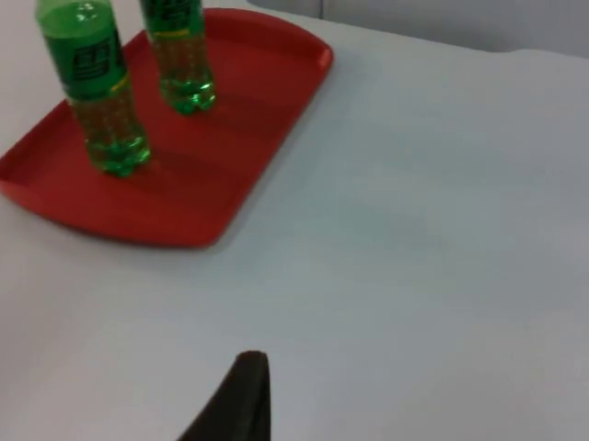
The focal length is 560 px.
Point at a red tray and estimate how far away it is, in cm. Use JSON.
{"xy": [180, 201], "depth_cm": 54.6}
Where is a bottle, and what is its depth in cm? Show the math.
Pixel: (78, 28)
Opposite edges: (65, 94), (126, 71)
Apparent span = sqrt((126 - 65)**2 + (94 - 71)**2) = 65 px
Actual span ~ 5.6 cm
Distance from the camera = focal length * actual span / apparent span = 560 * 5.6 / 65 = 48.2 cm
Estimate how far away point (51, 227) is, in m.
0.534
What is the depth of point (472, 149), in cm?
58.5
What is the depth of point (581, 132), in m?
0.596
